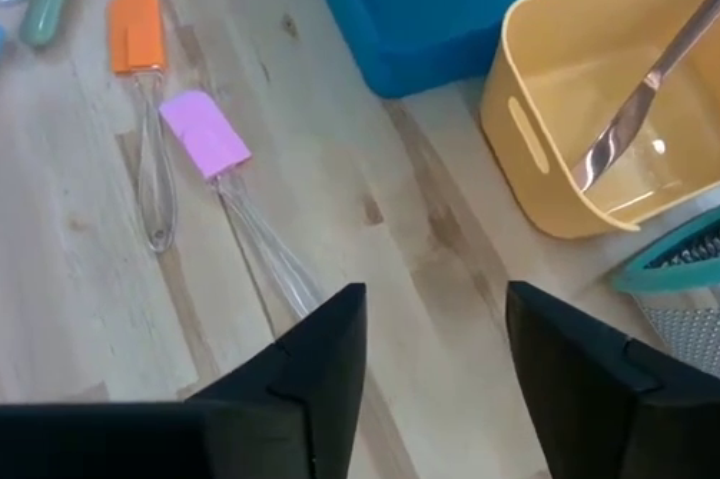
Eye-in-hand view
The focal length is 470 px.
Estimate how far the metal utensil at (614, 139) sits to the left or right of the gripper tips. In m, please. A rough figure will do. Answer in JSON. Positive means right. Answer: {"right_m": 0.13}
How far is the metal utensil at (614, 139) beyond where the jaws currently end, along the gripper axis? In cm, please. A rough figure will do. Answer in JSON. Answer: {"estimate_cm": 21}
